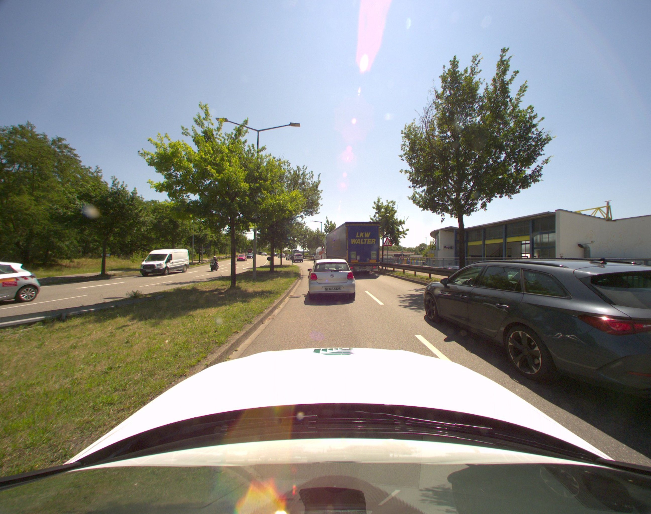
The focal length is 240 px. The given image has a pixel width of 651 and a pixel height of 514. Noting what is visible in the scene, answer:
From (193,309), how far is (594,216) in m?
30.9

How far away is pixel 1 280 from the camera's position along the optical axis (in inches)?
333

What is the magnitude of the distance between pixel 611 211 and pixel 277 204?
2927 centimetres

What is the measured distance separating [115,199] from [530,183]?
27.4 meters

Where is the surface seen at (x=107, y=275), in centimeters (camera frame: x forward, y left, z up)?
(2090, 1911, -167)

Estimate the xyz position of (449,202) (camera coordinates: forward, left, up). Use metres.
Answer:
(12.38, -6.05, 2.65)

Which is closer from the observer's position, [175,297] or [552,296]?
[552,296]

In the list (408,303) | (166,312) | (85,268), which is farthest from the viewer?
(85,268)

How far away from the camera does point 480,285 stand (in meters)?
4.06

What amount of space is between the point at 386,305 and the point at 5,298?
518 inches

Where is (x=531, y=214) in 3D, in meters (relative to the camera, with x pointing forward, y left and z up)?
(22.71, -18.79, 3.75)

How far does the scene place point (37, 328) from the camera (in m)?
4.99

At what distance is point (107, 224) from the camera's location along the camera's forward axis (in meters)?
20.1

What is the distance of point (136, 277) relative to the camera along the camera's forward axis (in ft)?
71.4

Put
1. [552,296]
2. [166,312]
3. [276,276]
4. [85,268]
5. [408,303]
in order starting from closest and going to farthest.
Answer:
[552,296] < [166,312] < [408,303] < [276,276] < [85,268]

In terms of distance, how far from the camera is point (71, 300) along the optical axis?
30.9 ft

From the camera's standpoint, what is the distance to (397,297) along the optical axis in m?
8.73

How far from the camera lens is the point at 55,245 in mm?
24019

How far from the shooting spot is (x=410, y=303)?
25.0ft

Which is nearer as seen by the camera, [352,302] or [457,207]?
[352,302]

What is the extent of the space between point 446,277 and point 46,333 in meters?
7.91

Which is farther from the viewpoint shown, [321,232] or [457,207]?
[321,232]

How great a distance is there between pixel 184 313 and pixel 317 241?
51.0 metres
